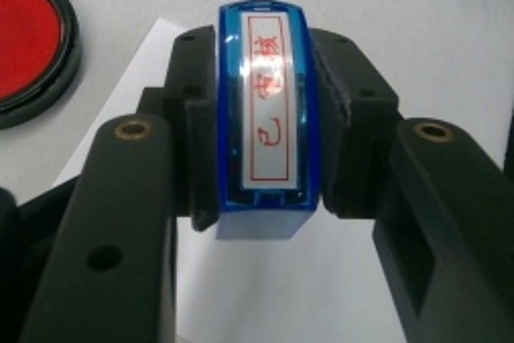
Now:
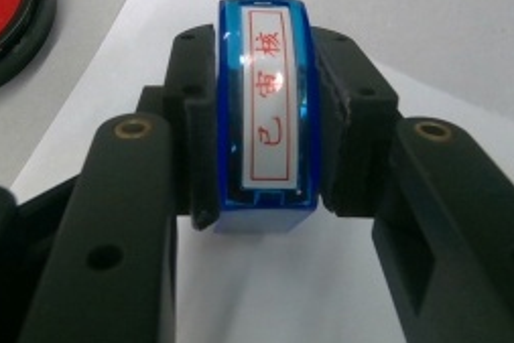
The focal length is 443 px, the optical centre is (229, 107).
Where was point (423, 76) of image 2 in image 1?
hidden
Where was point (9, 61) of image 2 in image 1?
[45, 98]
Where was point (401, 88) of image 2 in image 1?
hidden
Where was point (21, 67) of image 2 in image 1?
[52, 102]
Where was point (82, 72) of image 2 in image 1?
[101, 107]
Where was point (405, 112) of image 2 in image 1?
hidden
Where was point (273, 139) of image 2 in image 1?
moved
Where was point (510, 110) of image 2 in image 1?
hidden
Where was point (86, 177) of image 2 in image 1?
on the gripper
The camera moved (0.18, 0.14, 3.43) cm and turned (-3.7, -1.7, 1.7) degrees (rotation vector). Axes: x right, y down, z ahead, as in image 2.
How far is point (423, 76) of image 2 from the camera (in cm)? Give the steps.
In image 1: hidden, so can't triangulate
Depth ≈ 15.3 cm
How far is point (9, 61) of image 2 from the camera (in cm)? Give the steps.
In image 1: (45, 98)
Lens distortion: small
With the camera's turn undone = (45, 98) rotated by (3.7, 1.7, -1.7) degrees = (59, 75)
Shift in x = 59 − 9 = 50 px
Pixels from centre = 59 − 229 = -170 px
Depth = (focal length × move right − pixels from centre × move ahead) ÷ shift = (443 × 0.18 − (-170) × 3.43) ÷ 50 = (79.74 − (-583.1)) ÷ 50 = 662.84 ÷ 50 = 13.3 cm
